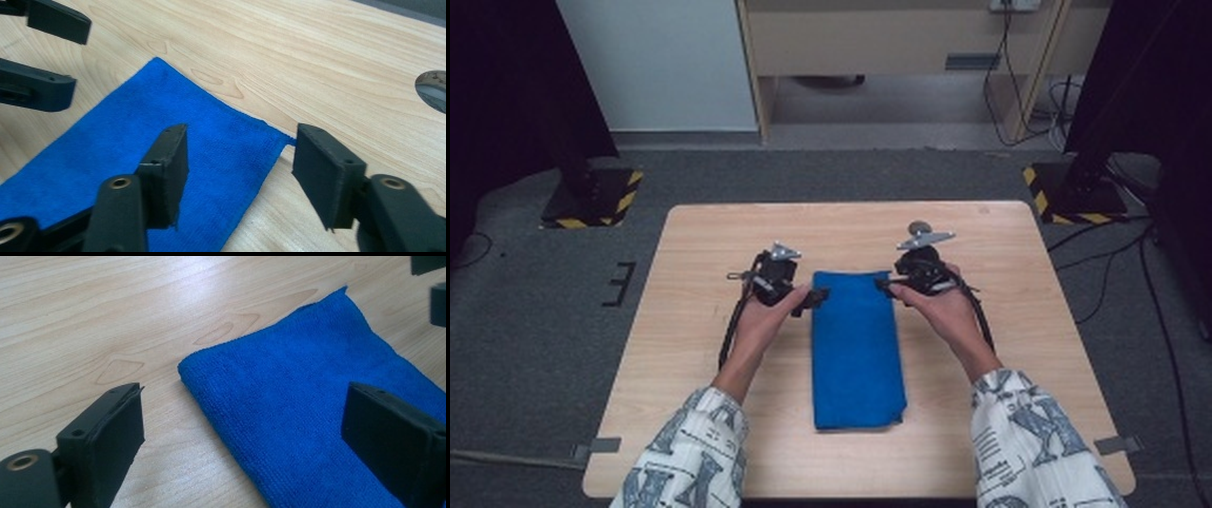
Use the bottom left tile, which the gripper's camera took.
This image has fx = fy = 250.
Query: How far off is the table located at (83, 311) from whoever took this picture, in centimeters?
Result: 17.7cm.
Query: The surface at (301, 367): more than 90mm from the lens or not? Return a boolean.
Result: True
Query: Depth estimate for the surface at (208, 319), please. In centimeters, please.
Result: 19.3cm.
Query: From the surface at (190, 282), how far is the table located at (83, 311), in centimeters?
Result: 8.7cm.
